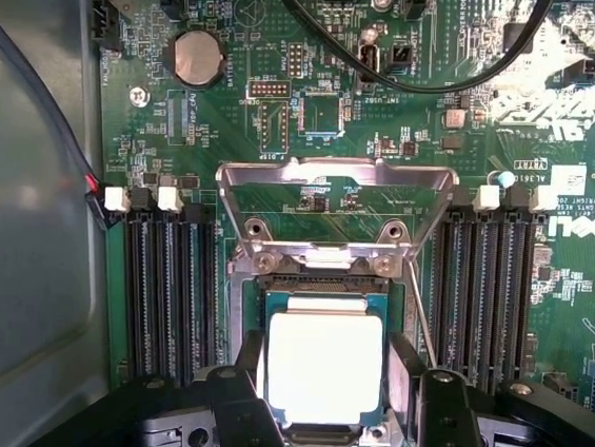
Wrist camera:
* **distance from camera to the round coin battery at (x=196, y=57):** 16.1 cm
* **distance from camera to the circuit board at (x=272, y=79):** 16.5 cm
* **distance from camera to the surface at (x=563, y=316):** 16.8 cm
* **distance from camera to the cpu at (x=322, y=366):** 14.8 cm
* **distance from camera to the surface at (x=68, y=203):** 15.2 cm
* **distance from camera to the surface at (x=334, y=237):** 16.9 cm
